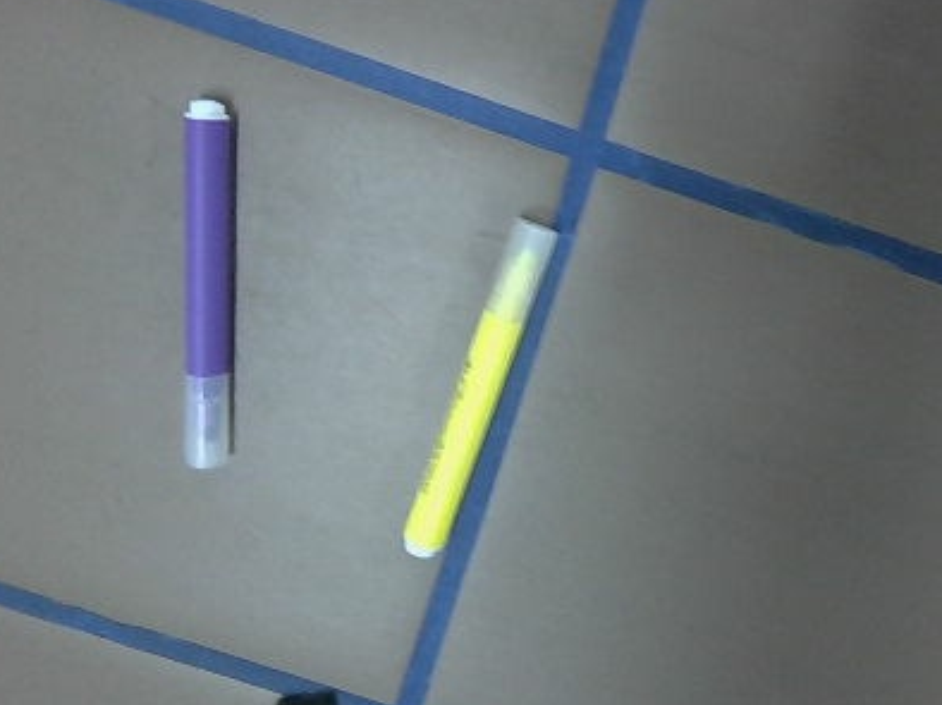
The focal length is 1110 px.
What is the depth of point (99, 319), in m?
0.373
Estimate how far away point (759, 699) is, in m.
0.403
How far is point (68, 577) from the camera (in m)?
0.394
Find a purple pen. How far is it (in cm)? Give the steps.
Location: (209, 125)
Edge pixels: (209, 99), (209, 467)
Apparent size = 467 − 99 = 368 px
True size ≈ 12.6 cm
Depth = focal length × true size / apparent size = 1110 × 12.6 / 368 = 38.0 cm
